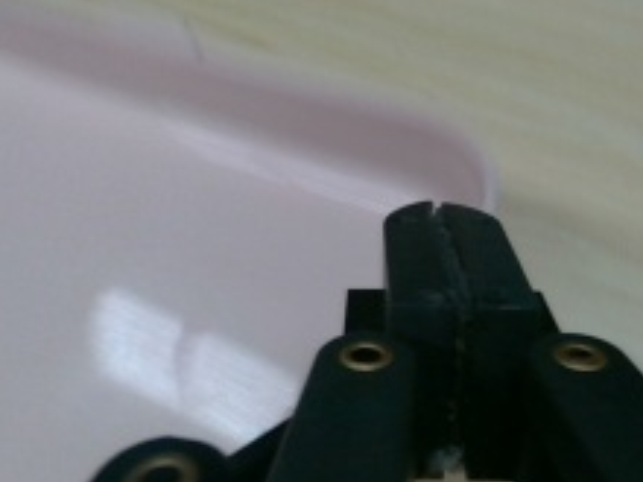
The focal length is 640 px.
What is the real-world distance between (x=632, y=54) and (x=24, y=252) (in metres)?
0.277

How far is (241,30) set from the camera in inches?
12.64

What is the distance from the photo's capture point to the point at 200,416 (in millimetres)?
230

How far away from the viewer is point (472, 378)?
0.080 metres

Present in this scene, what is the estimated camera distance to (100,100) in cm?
31.6

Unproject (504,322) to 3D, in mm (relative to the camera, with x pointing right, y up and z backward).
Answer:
(23, -10, -79)

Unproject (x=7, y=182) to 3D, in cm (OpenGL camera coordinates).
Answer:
(-14.2, 2.7, -30.2)

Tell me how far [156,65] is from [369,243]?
152 mm

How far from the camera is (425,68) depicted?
0.936 ft

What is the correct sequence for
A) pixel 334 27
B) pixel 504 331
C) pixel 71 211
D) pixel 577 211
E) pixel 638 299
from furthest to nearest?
pixel 334 27 → pixel 71 211 → pixel 577 211 → pixel 638 299 → pixel 504 331

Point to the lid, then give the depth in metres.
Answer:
[54,229], 0.283 metres

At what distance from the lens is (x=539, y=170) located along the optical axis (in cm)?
24.8

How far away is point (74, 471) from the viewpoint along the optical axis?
9.07 inches

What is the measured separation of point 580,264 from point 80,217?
207 millimetres

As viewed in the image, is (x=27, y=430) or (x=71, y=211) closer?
(x=27, y=430)

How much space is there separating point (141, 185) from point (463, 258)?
219 millimetres

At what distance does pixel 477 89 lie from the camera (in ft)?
0.899

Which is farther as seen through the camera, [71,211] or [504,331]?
[71,211]
